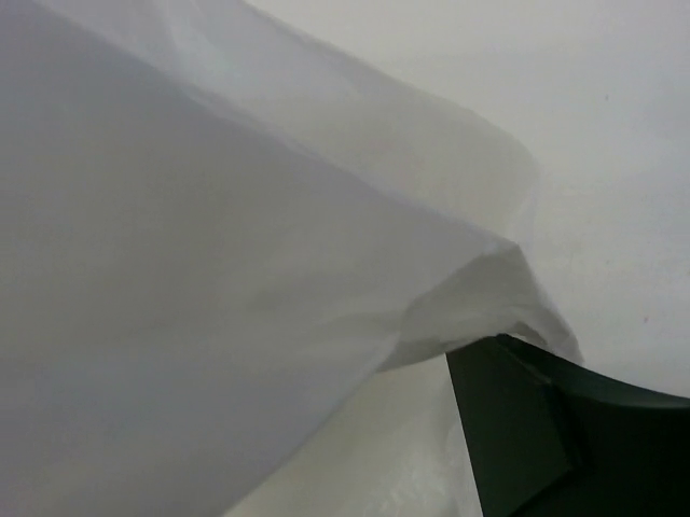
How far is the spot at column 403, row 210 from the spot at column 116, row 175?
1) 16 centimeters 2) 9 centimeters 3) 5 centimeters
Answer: 1)
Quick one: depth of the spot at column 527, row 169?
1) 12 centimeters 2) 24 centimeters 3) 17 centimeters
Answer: 2)
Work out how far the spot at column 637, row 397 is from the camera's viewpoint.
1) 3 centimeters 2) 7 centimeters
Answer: 2)
